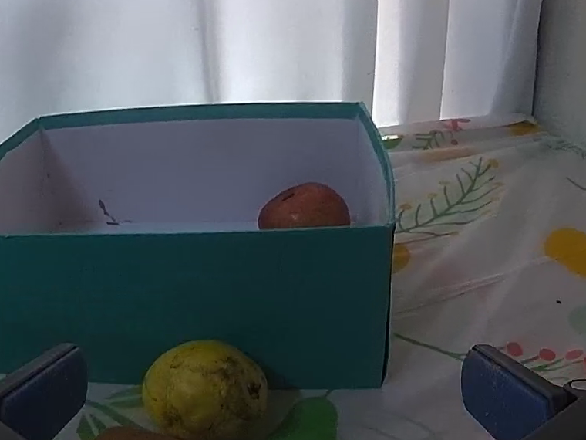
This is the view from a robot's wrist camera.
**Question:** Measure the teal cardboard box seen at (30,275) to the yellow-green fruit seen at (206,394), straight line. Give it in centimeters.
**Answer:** 12 cm

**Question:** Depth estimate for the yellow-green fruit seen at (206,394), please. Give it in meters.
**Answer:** 0.26 m

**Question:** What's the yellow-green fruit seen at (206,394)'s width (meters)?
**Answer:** 0.06 m

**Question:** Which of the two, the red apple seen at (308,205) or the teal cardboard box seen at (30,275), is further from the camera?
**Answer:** the red apple

